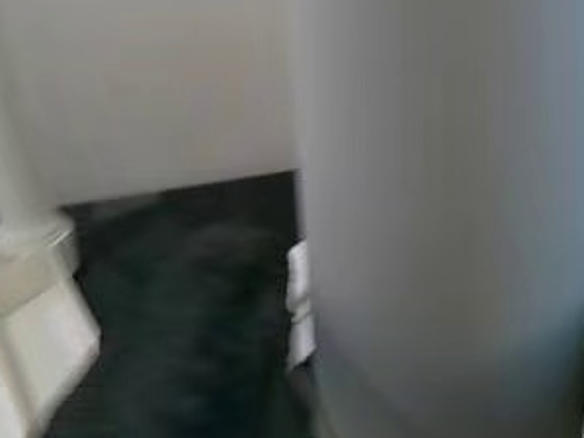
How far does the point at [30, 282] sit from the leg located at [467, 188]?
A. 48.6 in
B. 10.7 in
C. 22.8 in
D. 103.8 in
C. 22.8 in
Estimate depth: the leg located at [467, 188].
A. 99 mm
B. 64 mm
B. 64 mm
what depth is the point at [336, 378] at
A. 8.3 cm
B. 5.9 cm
A. 8.3 cm
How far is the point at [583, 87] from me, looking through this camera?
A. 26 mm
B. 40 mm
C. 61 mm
C. 61 mm
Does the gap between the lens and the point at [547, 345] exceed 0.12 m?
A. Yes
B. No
B. No
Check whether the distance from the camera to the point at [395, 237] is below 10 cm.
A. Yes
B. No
A. Yes
